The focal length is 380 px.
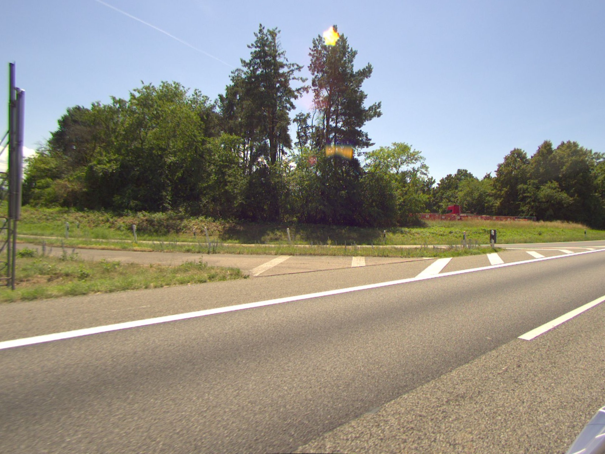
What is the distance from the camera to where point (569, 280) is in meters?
9.47

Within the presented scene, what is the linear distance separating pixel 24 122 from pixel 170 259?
245 inches

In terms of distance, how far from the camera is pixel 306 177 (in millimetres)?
31096

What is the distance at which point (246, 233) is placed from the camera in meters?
29.9

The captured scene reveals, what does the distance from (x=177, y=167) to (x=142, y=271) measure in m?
35.7

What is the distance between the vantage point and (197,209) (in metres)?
36.0

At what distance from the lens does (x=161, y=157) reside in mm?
38992

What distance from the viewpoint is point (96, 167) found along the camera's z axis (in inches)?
1465

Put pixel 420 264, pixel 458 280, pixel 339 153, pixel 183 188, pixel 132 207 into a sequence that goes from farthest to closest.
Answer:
pixel 183 188 → pixel 132 207 → pixel 339 153 → pixel 420 264 → pixel 458 280

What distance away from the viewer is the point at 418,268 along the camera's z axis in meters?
11.7

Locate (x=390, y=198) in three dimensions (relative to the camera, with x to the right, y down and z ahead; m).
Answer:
(8.76, -2.77, 37.30)

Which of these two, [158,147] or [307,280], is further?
[158,147]

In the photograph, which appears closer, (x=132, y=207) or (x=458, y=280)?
(x=458, y=280)

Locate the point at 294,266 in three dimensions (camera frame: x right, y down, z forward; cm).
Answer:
(-23, 118, 1158)

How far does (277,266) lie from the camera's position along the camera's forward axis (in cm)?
1171

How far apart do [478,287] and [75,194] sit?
1784 inches

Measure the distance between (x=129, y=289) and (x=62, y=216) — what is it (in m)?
33.5

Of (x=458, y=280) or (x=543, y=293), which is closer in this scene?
(x=543, y=293)

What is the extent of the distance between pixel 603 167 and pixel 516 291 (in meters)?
83.3

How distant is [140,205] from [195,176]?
222 inches

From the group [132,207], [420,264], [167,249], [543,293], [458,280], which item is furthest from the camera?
[132,207]

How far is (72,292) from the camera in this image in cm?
743

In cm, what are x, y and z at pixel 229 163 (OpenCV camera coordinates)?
(-697, -587, 3602)
